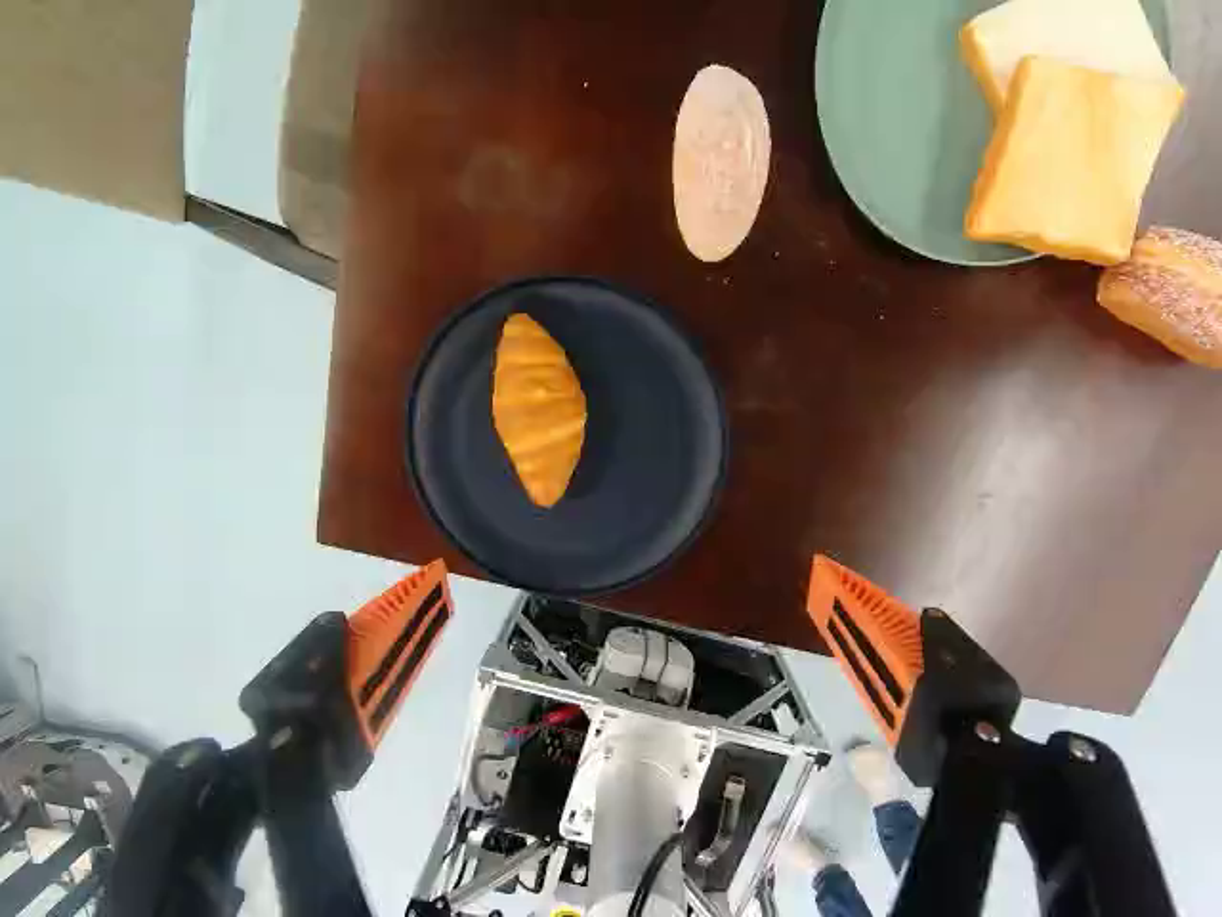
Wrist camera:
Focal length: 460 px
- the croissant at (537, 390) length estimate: 5.3 inches
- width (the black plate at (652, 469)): 10.1 inches
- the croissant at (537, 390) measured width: 2.6 inches
